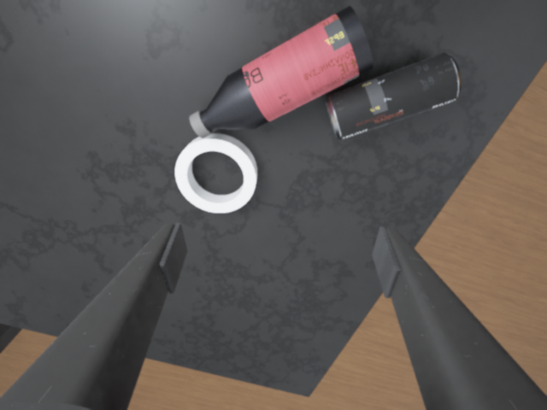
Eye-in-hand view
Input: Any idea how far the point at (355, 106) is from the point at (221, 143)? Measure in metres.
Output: 0.164
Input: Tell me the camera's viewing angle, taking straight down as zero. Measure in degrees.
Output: 29
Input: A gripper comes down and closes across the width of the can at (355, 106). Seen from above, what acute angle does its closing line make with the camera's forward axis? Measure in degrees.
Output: 21
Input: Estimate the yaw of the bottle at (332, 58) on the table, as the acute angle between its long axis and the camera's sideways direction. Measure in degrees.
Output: 27
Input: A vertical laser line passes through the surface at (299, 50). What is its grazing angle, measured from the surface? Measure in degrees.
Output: 51
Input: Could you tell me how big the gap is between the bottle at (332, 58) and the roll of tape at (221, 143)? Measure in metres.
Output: 0.006
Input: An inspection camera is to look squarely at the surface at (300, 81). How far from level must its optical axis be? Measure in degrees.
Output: 81
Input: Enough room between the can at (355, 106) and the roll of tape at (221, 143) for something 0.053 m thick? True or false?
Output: True
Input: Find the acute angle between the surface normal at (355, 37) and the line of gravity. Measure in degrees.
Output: 13
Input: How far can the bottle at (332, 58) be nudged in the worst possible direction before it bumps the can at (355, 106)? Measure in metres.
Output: 0.007
